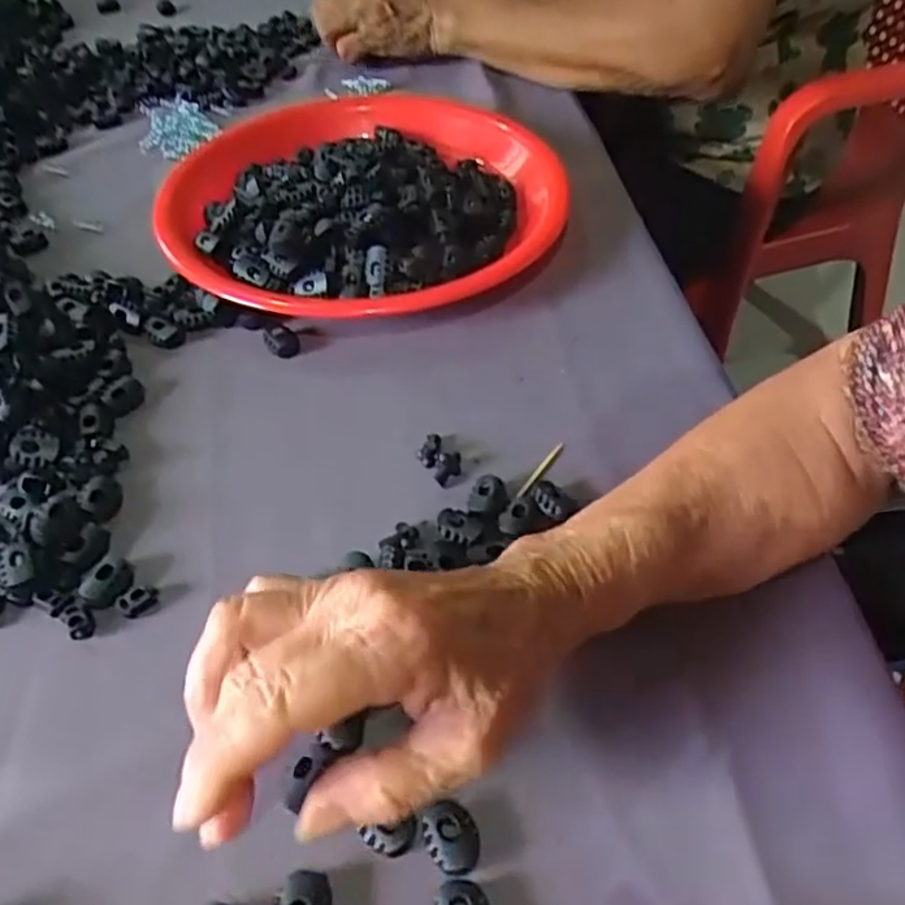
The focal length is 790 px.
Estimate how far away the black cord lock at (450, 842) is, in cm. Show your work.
Opposite edges: (450, 800), (450, 875)
Real size ≈ 2.5 cm
Size in pixels = 875 - 800 = 75 px
Depth = focal length · real size / size in pixels = 790 · 2.5 / 75 = 26.3 cm
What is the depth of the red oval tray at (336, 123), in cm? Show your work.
Opposite edges: (153, 223), (570, 190)
Real size ≈ 27.5 cm
Size in pixels = √((570 - 153)² + (223 - 190)²) = 418 px
Depth = focal length · real size / size in pixels = 790 · 27.5 / 418 = 52.0 cm
